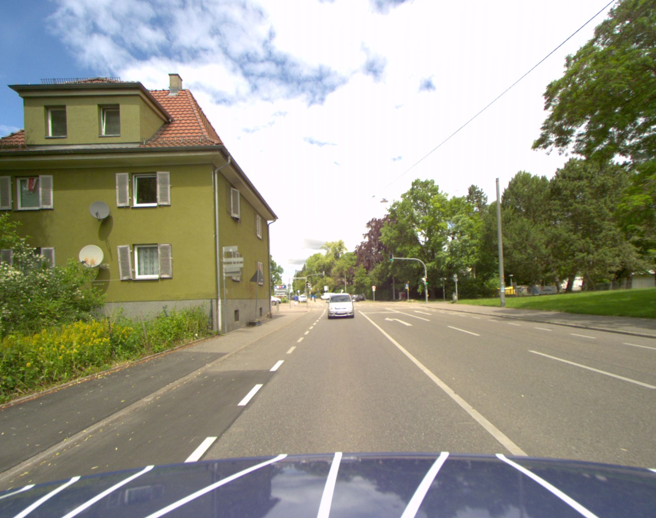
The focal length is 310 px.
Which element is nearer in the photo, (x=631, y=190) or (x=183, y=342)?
(x=183, y=342)

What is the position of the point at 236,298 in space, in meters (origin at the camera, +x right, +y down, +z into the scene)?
(-4.09, 1.82, 14.18)

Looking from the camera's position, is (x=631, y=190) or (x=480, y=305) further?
(x=480, y=305)

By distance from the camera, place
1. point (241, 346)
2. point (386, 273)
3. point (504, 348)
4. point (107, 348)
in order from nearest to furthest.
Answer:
point (107, 348)
point (504, 348)
point (241, 346)
point (386, 273)

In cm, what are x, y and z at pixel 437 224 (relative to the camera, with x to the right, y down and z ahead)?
(1657, -511, 4778)

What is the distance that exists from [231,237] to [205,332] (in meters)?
4.64

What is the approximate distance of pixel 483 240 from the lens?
41.4 meters

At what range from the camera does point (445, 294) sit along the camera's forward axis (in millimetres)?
47009

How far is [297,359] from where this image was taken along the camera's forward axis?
309 inches

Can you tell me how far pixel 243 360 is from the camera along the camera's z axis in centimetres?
815

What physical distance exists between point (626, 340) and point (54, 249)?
20.0 meters

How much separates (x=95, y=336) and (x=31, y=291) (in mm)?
3017

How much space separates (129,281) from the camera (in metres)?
12.0

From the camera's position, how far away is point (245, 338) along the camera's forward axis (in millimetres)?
12253

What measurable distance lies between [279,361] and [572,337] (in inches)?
385

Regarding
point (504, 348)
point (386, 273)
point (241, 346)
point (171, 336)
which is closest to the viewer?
point (504, 348)

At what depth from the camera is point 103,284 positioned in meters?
12.1

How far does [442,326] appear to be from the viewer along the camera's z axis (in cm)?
1397

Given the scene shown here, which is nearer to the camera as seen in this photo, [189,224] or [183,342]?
[183,342]

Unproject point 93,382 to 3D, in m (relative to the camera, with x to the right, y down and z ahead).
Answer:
(-4.47, 2.37, 5.93)

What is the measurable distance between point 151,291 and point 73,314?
3.14 metres

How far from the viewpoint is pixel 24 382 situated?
5.02 m

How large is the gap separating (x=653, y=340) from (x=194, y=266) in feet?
49.6
